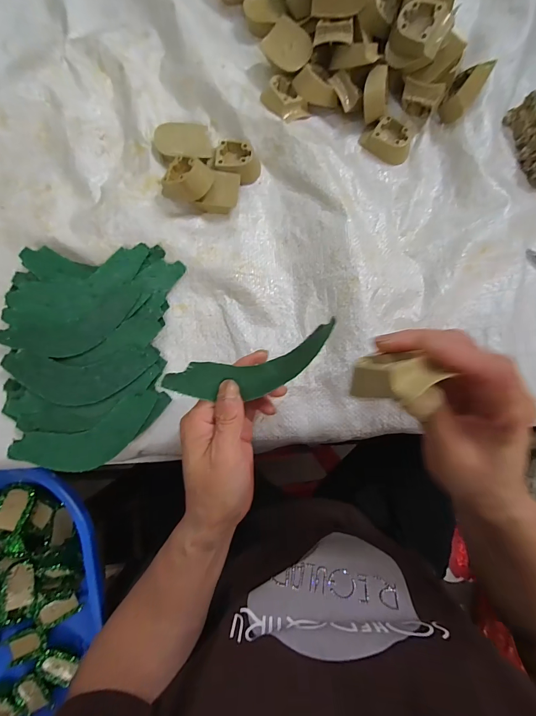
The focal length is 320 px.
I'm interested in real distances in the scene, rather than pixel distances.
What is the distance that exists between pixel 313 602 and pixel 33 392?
0.990 feet

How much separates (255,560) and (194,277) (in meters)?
0.30

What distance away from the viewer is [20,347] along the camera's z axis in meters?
0.29

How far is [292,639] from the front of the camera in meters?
0.22

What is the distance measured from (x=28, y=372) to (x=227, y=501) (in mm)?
221

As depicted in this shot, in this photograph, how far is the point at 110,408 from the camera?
0.954 ft

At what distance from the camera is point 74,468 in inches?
11.09

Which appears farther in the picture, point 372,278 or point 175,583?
point 372,278

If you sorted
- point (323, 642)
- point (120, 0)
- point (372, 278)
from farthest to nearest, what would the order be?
1. point (120, 0)
2. point (372, 278)
3. point (323, 642)

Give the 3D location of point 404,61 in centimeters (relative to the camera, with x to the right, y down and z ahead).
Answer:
(14.7, -31.9, 34.8)

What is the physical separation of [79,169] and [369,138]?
0.32 m

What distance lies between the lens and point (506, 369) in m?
0.16

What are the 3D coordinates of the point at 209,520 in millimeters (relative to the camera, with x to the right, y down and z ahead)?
(-40, 111, 215)

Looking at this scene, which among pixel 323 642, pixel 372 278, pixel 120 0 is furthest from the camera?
pixel 120 0

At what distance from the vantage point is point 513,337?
33.4 centimetres

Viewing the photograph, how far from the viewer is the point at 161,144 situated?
1.114 ft

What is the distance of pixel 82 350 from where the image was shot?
293 mm

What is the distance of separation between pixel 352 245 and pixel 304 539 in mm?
317

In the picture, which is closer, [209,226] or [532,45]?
[209,226]

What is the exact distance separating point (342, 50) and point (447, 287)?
275 millimetres

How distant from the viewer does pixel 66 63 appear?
0.34 metres

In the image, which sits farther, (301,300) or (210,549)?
(301,300)

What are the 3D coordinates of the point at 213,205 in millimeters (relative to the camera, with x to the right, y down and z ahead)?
(-57, -159, 332)
